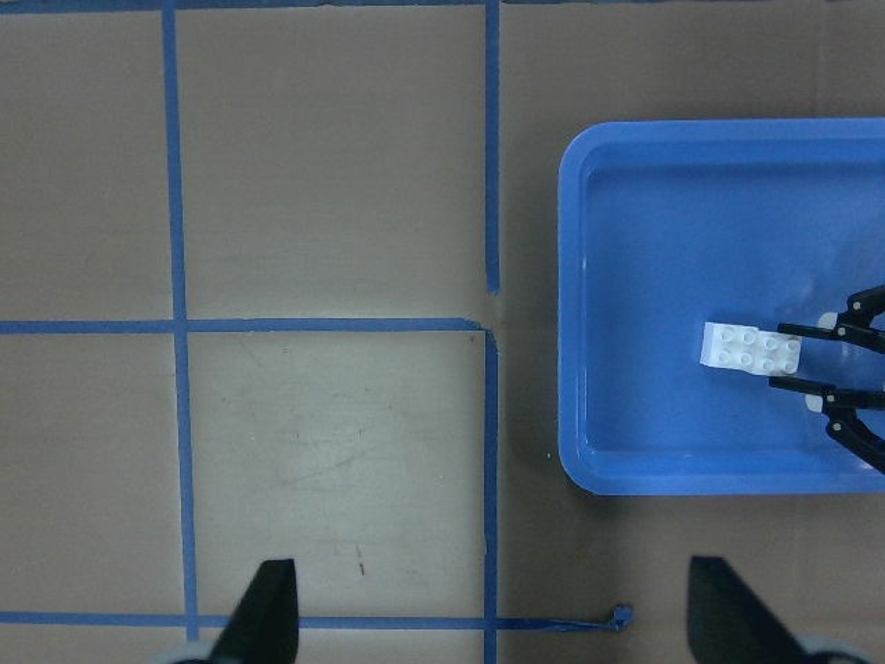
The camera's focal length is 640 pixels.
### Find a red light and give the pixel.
The camera can't see the red light from here.

